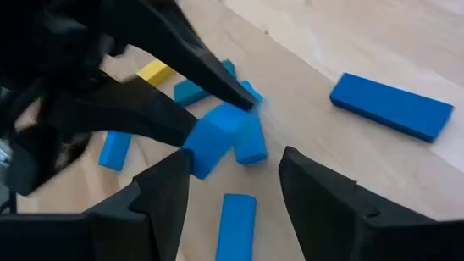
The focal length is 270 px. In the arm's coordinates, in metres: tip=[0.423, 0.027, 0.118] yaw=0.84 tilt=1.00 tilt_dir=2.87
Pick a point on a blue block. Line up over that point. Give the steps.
Blue block: at (408, 112)
Where the gripper would land: (322, 203)
Error right in the picture ≈ 0.069 m
Error up in the picture ≈ 0.049 m
Picture right, in the arm's axes = (cos(yaw), sin(yaw)) = (cos(0.84), sin(0.84)) = (0.667, 0.745)
Picture up, in the arm's axes = (-sin(yaw), cos(yaw)) = (-0.745, 0.667)
Move = error right × picture right + error up × picture up = 0.069 × (0.667, 0.745) + 0.049 × (-0.745, 0.667) = (0.010, 0.084) m
Target = tip + move = (0.423, 0.027) + (0.010, 0.084) = (0.433, 0.111) m
Distance to move = √(0.010² + 0.084²) = 0.085 m
Already lined up (within 0.02 m)? 0.085 ≥ 0.02, so no
